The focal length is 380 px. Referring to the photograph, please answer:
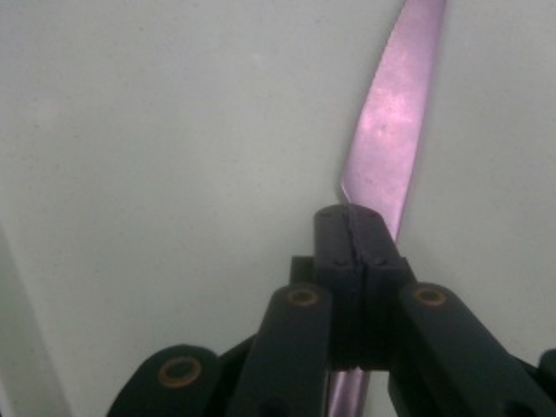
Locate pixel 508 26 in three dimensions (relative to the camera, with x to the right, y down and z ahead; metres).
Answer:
(0.078, -0.062, 0.121)

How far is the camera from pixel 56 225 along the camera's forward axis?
12.3 cm

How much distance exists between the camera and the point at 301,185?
0.12 metres

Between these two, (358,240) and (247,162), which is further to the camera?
(247,162)

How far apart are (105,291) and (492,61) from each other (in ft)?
0.47

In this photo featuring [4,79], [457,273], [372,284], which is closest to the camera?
[372,284]

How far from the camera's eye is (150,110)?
0.413 ft

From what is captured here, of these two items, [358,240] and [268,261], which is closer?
[358,240]

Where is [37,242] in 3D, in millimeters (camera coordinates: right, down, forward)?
(-74, 10, 122)

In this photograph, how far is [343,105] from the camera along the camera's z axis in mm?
121

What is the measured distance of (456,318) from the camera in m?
0.06

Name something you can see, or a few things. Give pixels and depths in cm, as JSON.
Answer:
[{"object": "knife", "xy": [393, 112], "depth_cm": 11.9}, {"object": "tray", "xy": [160, 174], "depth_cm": 12.2}]

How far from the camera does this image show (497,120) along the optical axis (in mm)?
117

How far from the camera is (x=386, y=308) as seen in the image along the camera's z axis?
7.5cm

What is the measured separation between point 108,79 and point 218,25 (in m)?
0.04

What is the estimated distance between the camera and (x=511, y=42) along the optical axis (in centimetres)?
12.0

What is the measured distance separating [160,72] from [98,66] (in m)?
0.02

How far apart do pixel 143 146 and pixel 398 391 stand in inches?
3.99
